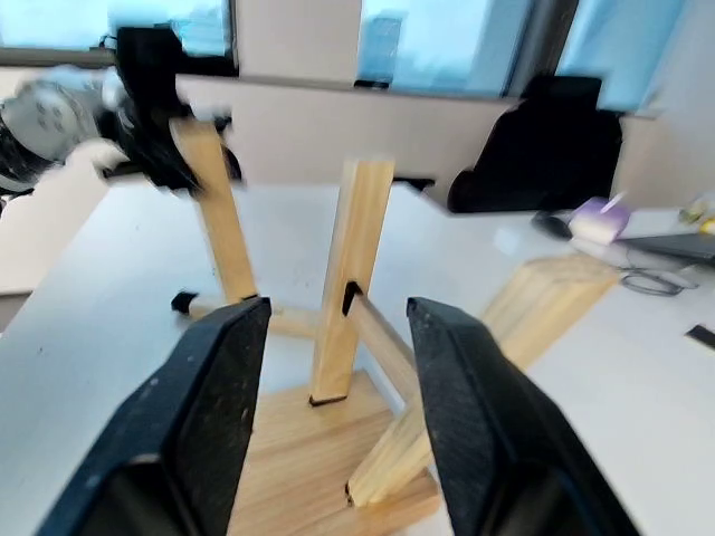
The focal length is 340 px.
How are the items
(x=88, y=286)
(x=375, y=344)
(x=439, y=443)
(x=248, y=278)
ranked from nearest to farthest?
(x=439, y=443) < (x=375, y=344) < (x=248, y=278) < (x=88, y=286)

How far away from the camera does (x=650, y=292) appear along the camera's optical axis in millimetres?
590

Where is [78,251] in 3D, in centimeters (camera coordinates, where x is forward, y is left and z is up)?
(52.9, 41.8, 5.5)

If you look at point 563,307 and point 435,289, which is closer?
point 563,307

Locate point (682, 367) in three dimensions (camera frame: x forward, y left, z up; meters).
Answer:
(0.428, -0.426, -0.103)

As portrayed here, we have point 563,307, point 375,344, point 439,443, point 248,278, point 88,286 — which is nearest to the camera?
point 439,443

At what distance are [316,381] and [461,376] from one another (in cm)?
25.0

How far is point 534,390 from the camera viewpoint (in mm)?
62

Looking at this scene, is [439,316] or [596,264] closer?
[439,316]

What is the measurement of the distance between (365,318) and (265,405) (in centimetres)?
13.3

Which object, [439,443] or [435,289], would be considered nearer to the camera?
[439,443]

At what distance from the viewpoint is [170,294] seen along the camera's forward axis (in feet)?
1.513

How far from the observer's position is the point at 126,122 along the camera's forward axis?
0.246 meters

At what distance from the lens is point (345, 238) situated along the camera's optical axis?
25.6cm

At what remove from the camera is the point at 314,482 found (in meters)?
0.254

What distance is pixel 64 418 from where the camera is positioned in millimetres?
298

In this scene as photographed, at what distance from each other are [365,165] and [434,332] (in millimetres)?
183

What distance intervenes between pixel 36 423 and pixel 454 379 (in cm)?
37.8

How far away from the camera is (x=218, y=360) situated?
0.068 m

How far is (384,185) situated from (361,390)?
0.194 meters

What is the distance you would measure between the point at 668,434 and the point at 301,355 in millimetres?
386

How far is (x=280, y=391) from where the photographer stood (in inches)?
12.61

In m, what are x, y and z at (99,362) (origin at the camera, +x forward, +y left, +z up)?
(0.354, 0.257, -0.078)
